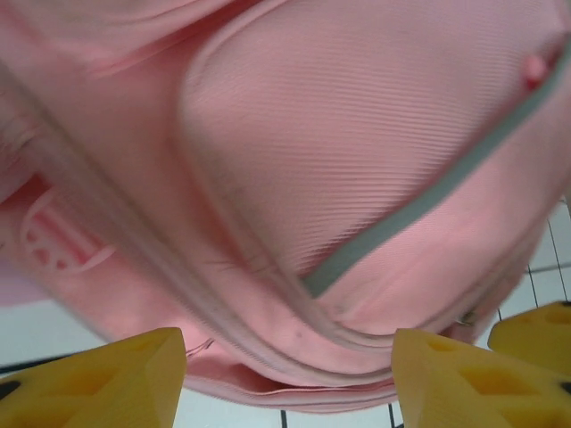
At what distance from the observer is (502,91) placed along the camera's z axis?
0.517 feet

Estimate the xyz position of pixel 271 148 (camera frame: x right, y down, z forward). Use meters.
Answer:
(-0.004, -0.022, 0.114)

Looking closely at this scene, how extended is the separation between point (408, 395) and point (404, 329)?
15mm

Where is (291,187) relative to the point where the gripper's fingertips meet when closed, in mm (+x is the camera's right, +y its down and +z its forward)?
(1, -43, 22)

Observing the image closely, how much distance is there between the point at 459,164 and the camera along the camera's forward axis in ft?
0.448

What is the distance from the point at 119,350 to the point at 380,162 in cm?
9.8

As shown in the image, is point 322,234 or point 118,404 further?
point 322,234

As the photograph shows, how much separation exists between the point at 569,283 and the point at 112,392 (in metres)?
0.657

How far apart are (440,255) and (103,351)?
12.2cm

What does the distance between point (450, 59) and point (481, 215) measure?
67 mm

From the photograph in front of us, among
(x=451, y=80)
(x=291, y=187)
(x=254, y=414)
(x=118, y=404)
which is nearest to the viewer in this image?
(x=118, y=404)

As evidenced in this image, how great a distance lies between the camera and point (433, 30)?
14.7cm

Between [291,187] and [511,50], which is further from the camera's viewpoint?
[511,50]

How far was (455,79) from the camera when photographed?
0.481ft

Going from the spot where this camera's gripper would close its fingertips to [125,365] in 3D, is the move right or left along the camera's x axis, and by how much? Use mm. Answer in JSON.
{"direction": "left", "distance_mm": 33}

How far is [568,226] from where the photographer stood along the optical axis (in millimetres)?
571

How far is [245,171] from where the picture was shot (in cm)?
11.2

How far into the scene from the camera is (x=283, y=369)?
5.65 inches

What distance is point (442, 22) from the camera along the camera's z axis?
15.1 centimetres

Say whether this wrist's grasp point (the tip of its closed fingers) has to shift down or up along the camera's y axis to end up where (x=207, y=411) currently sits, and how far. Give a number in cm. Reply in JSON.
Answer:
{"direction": "down", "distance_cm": 7.7}

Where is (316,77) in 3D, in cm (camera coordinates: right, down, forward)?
(1.1, -4.8, 12.1)

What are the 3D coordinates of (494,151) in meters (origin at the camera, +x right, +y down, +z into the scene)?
(0.087, -0.027, 0.144)

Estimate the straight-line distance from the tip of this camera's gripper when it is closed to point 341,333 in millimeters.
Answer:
40

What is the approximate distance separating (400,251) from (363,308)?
0.025 metres

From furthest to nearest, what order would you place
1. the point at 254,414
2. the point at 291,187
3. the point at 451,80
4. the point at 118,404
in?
the point at 254,414 → the point at 451,80 → the point at 291,187 → the point at 118,404

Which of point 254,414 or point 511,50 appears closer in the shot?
point 511,50

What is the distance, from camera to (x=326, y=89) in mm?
121
